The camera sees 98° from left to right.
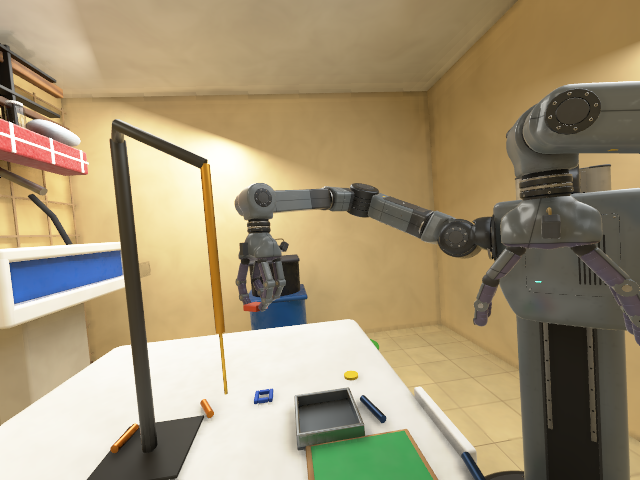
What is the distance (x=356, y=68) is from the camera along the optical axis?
260.6 cm

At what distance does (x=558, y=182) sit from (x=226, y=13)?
2.257m

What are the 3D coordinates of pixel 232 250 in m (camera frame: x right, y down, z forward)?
(-0.932, 0.112, 2.960)

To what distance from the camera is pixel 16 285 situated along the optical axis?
1452mm

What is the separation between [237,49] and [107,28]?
0.856m

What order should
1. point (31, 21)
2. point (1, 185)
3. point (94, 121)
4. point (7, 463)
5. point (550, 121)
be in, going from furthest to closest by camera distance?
point (94, 121) > point (1, 185) > point (31, 21) > point (7, 463) > point (550, 121)

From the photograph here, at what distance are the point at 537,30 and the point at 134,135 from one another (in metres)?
2.488

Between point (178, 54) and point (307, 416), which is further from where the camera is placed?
point (178, 54)

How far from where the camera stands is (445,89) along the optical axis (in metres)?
2.826

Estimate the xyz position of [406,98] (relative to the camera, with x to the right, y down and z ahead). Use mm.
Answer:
(978, -1600, 3143)

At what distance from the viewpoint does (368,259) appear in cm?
314.4

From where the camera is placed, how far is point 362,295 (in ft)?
10.327

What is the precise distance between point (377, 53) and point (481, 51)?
0.848 meters

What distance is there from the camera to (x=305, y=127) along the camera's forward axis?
9.892 ft

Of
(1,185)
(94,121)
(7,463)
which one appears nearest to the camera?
(7,463)

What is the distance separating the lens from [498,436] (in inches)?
60.81

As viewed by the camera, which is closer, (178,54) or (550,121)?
(550,121)

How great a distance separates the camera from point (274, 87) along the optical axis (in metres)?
2.833

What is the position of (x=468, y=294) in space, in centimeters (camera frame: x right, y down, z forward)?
(145.9, 53.5, 272.9)

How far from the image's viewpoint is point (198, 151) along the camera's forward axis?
2889 millimetres

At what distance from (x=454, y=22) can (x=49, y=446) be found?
3.013 meters

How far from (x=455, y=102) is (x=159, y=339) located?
381.4 centimetres

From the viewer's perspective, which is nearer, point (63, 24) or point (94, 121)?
point (63, 24)
